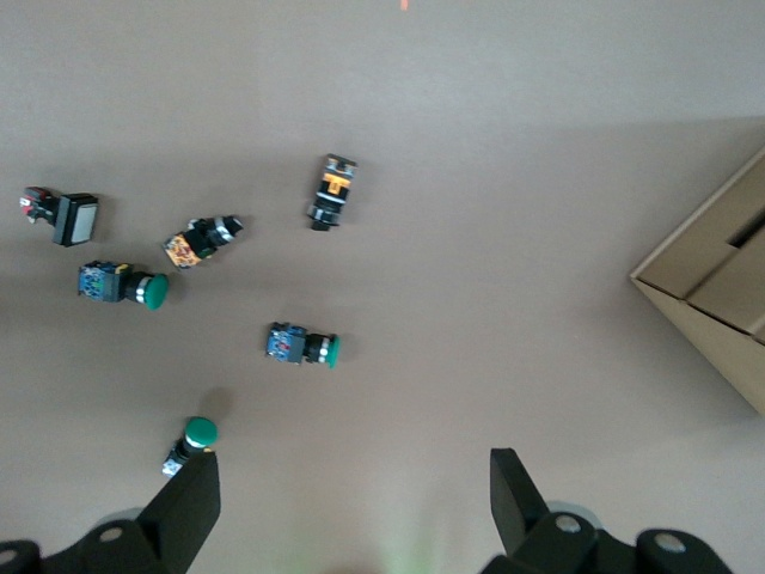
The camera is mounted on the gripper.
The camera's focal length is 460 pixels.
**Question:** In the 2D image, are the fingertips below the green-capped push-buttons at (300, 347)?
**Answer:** Yes.

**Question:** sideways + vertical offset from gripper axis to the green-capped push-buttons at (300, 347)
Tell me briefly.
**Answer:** Go 0.079 m left and 0.044 m down.

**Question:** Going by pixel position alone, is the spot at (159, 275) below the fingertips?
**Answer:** No.

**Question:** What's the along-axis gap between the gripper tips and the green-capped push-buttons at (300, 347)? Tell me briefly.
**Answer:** About 0.342 m, forward only.

